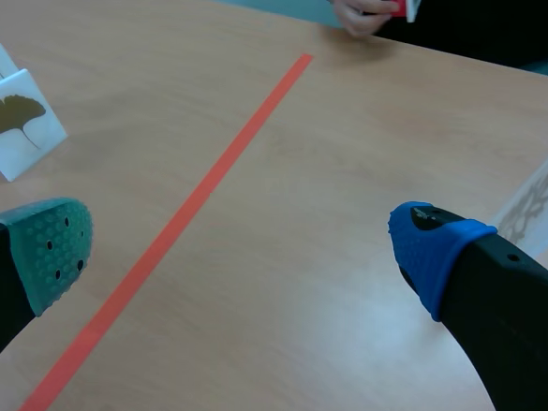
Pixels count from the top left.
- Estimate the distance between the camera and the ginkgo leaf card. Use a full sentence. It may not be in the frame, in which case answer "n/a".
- By my estimate, the ginkgo leaf card is 410 mm from the camera.
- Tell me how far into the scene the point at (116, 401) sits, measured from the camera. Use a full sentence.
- From where the picture was taken, the point at (116, 401) is about 294 mm away.
